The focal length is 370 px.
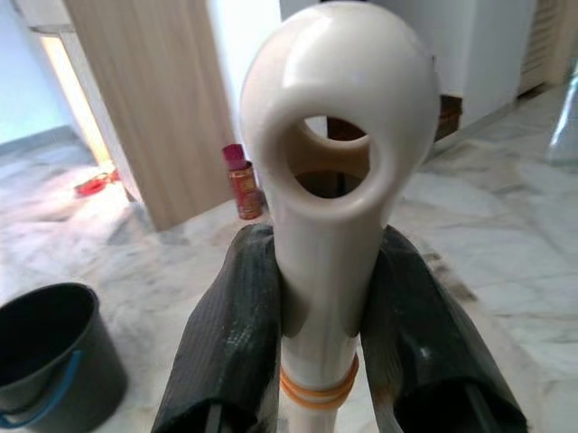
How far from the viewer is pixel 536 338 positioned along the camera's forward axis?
2.969 feet

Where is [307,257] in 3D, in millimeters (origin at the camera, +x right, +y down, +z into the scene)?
(3, 8, 69)

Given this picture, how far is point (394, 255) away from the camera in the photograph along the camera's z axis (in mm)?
69

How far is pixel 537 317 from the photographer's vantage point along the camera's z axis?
3.112 ft

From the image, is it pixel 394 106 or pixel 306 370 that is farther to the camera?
pixel 306 370

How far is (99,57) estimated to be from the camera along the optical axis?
1.142 metres

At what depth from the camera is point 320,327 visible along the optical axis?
0.081m

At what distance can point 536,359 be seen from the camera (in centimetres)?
86.8

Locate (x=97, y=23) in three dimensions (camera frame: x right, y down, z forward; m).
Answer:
(-0.585, -0.579, 1.102)

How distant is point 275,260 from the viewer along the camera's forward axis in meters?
0.076

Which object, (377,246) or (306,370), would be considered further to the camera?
(306,370)

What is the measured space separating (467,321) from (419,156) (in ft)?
0.107

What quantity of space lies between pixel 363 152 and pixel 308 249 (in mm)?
20

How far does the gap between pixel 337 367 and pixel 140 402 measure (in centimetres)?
98.1

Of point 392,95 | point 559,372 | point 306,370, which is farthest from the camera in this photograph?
point 559,372

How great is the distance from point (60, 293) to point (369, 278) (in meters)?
1.018

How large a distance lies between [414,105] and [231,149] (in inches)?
53.04

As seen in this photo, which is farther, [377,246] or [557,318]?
[557,318]

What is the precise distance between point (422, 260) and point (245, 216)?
1.430 metres

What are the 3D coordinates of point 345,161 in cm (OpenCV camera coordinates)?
(0.9, -0.9, 6.2)

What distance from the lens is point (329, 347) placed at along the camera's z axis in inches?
3.35

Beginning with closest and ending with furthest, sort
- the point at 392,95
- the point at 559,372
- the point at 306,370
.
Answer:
the point at 392,95 < the point at 306,370 < the point at 559,372

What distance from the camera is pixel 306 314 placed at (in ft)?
0.259
